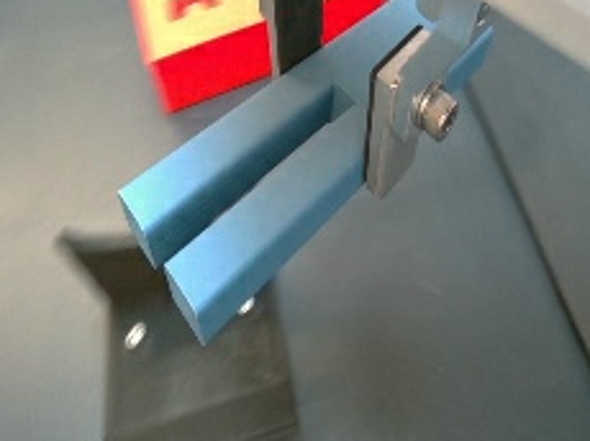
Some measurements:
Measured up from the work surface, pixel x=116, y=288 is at 2.3 centimetres.
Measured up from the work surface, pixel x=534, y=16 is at 23.5 centimetres.
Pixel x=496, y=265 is 0.0 centimetres above the work surface.
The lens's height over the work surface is 27.7 centimetres.
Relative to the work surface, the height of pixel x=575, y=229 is 2.7 centimetres.
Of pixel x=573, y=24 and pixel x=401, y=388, pixel x=573, y=24 is higher.
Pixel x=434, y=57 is 20.0 centimetres above the work surface.
